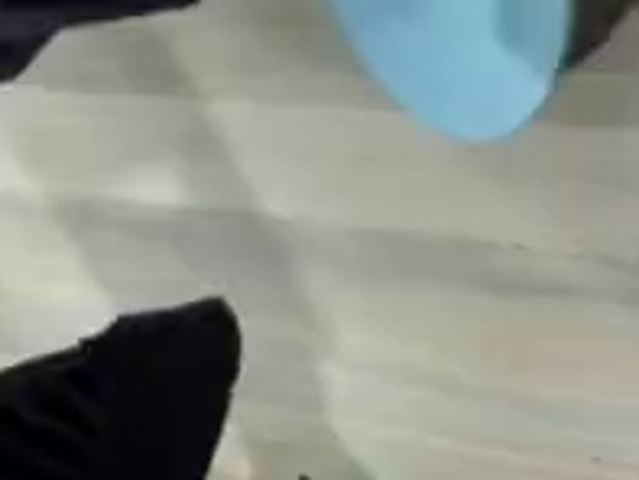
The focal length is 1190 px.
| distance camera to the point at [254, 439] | 20.3 in |
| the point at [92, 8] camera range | 12.0 in |
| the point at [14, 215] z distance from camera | 20.5 in |
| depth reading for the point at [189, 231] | 18.4 in |
